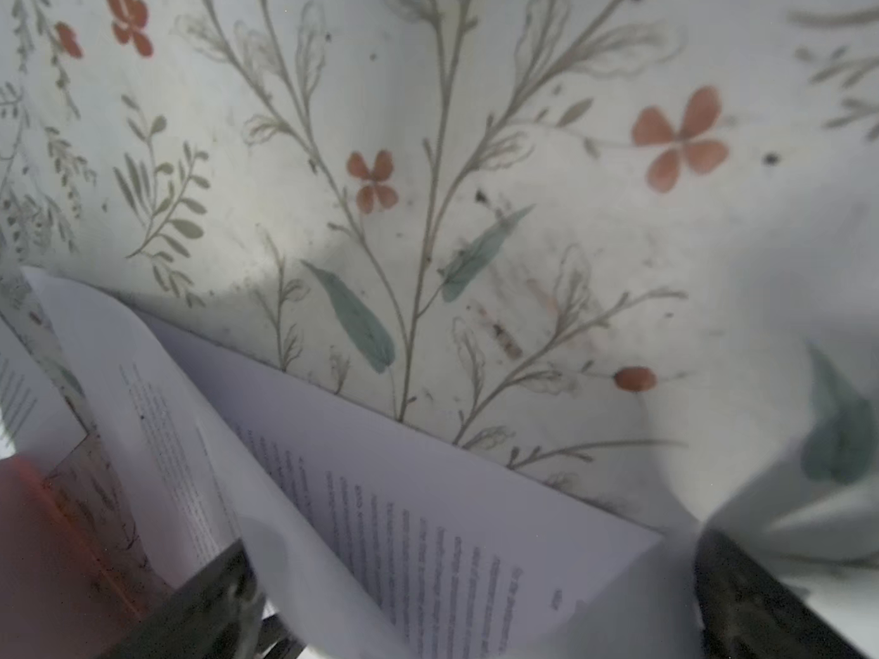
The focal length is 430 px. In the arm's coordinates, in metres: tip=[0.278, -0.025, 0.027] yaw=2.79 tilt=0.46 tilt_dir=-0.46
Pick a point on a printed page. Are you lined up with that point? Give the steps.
Printed page: pixel (14, 409)
Going straight down, the gripper lands at: (516, 486)
Offset right in the picture ~ -0.356 m
Offset up in the picture ~ -0.088 m (as if seen from straight overhead; perspective puts the point's pixel above the landing spot)
Picture right, in the arm's axes = (cos(yaw), sin(yaw)) = (cos(2.79), sin(2.79)) = (-0.939, 0.344)
Picture up, in the arm's axes = (-sin(yaw), cos(yaw)) = (-0.344, -0.939)
Move = offset right * picture right + offset up * picture up = -0.356 * (-0.939, 0.344) + (-0.088) * (-0.344, -0.939) = (0.365, -0.040) m
Target = tip + move = (0.278, -0.025) + (0.365, -0.040) = (0.643, -0.065) m
Distance to move = sqrt(0.365**2 + (-0.040)**2) = 0.367 m
Lined up (within 0.02 m)? 0.367 >= 0.02, so no
